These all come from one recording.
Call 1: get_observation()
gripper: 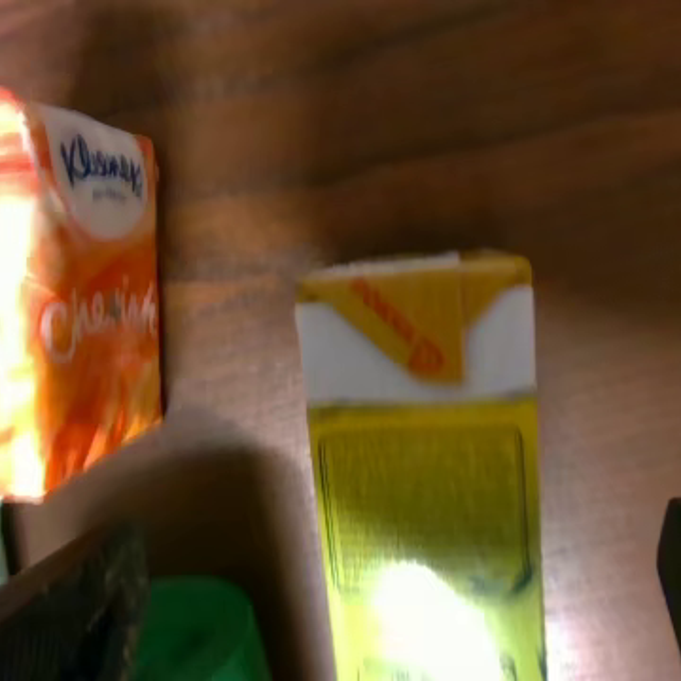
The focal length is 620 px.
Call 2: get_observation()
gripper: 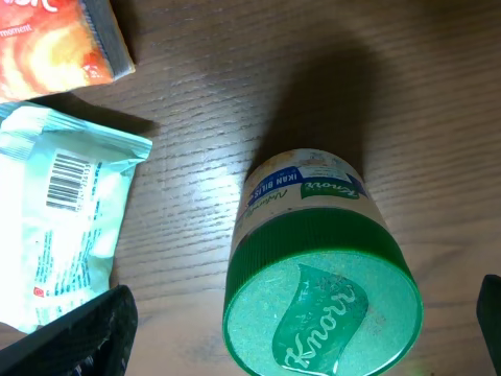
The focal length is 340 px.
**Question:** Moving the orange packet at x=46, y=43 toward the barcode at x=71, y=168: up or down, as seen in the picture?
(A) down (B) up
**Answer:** A

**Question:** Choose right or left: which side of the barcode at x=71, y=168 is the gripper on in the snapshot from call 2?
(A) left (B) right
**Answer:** B

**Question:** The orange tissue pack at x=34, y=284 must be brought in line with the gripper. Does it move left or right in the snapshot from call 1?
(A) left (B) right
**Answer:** B

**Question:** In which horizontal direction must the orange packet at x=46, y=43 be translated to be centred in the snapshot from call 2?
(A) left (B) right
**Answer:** B

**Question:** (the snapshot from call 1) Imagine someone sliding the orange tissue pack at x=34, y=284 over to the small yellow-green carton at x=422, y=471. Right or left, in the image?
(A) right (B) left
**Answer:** A

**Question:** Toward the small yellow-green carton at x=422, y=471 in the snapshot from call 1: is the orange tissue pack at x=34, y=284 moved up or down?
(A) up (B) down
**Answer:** B

